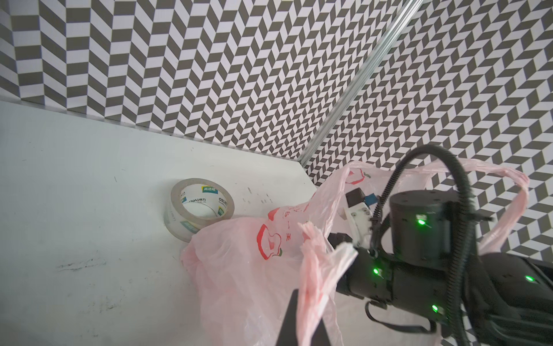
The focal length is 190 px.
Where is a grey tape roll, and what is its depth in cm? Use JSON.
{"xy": [200, 204], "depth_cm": 37.3}
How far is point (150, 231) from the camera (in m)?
0.29
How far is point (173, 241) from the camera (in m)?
0.31
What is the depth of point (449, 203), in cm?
17.2
